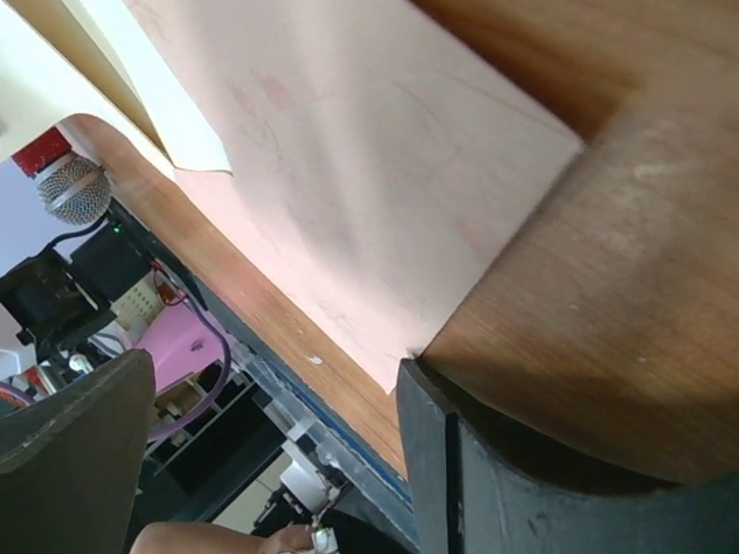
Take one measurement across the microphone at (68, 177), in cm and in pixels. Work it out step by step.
True span ≈ 4.4 cm
Edges: (40, 198), (90, 162)
Span in the image = √((90 - 40)² + (198 - 162)²) = 62 px
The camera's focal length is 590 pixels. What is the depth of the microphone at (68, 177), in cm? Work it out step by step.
Distance from the camera = focal length × true span / span in the image = 590 × 4.4 / 62 = 41.9 cm
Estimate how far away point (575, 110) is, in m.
0.050
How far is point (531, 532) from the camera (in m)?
0.063
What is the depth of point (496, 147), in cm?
6.1
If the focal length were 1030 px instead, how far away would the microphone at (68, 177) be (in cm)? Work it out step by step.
Distance from the camera = focal length × true span / span in the image = 1030 × 4.4 / 62 = 73.1 cm
